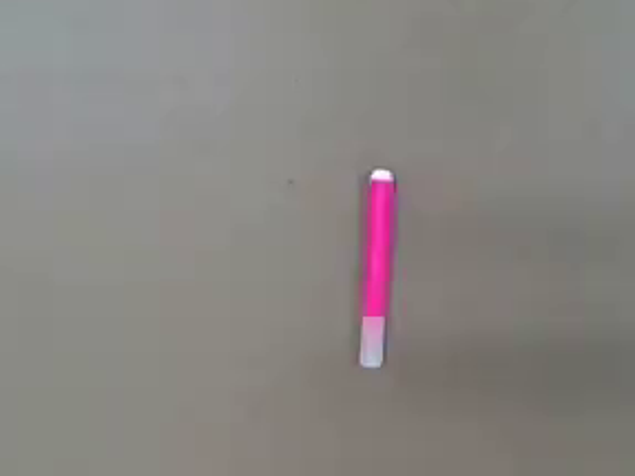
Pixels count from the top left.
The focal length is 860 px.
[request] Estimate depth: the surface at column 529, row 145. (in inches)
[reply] About 22.7 inches from the camera.
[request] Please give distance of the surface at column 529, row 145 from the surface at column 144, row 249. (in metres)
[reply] Approximately 0.267 metres.
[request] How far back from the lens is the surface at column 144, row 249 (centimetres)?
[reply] The depth is 58.5 centimetres.
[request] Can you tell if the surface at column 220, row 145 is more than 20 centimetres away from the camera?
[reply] Yes
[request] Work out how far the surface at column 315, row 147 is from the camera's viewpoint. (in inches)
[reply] About 22.7 inches from the camera.
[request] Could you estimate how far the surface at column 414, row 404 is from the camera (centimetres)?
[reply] It's about 59.9 centimetres away.
